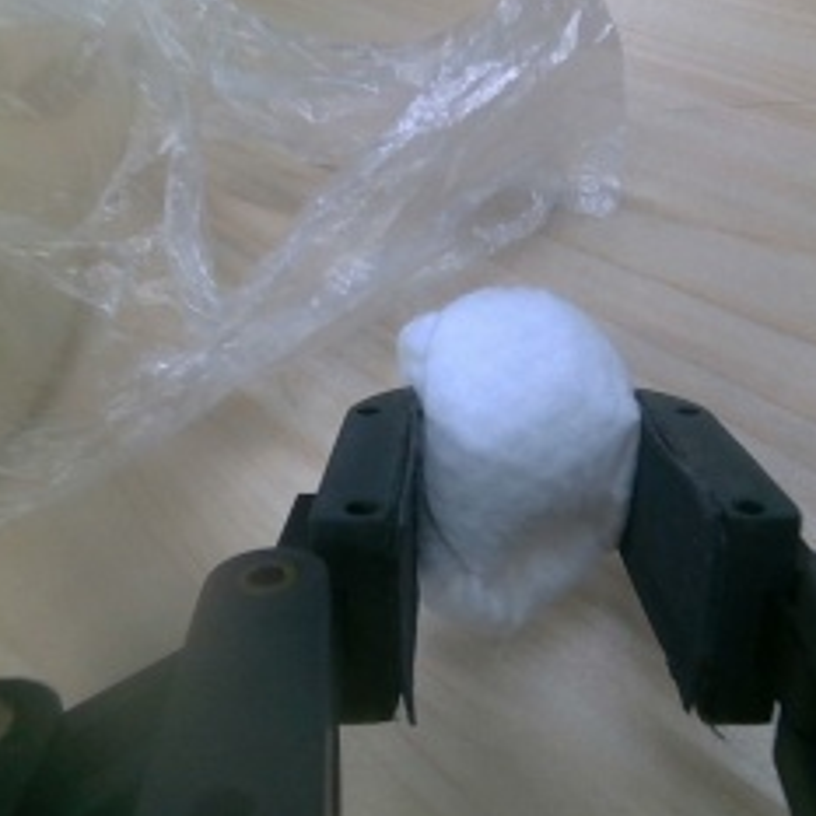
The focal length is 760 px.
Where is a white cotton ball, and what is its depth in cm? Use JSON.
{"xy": [509, 362], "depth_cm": 9.4}
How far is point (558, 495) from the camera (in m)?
0.09
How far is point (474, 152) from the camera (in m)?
0.14
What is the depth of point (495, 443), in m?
0.09
